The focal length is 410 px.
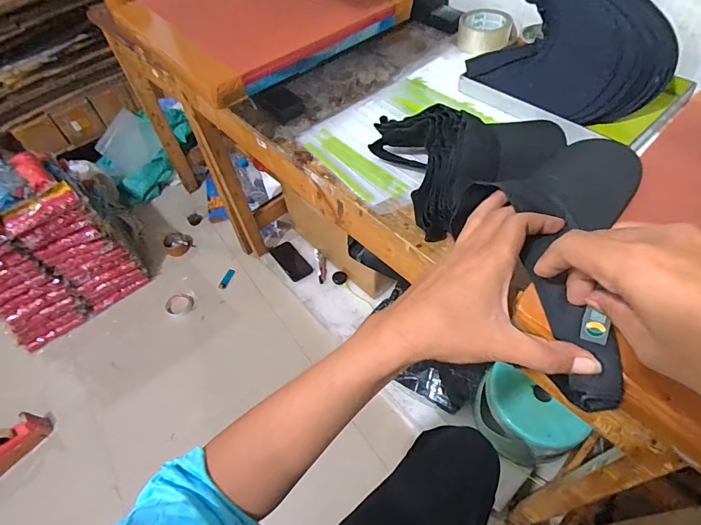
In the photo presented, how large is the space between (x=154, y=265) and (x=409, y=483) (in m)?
1.226

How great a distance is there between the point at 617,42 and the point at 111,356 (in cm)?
153.0

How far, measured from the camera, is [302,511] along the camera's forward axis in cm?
95.7

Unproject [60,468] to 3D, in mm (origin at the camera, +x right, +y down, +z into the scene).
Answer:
(-797, 567, 1123)

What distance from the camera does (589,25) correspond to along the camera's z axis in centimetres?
59.4

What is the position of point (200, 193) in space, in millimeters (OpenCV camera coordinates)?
(-647, -299, 1760)

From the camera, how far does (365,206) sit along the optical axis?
586mm

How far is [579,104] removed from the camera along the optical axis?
0.630 metres

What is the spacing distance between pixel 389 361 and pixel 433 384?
0.790 meters

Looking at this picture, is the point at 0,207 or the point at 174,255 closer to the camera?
the point at 0,207

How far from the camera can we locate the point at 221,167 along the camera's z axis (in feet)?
3.853

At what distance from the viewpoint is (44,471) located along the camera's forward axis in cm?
110.9

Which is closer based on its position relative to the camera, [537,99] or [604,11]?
[604,11]

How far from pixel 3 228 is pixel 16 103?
0.654 m

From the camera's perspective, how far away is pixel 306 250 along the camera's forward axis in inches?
55.65

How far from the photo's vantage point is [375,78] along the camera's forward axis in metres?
0.791

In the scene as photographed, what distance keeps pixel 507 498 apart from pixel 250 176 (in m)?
1.218

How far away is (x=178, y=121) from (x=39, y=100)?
486 millimetres

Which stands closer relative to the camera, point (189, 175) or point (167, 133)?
point (167, 133)

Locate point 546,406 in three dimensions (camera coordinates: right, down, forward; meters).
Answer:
(0.424, 0.312, 0.882)

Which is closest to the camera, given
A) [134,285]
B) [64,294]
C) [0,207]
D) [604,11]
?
[604,11]

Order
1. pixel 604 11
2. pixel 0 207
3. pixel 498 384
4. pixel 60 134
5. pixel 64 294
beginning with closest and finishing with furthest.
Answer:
pixel 604 11 → pixel 498 384 → pixel 0 207 → pixel 64 294 → pixel 60 134

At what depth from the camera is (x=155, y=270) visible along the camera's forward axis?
1.448 meters
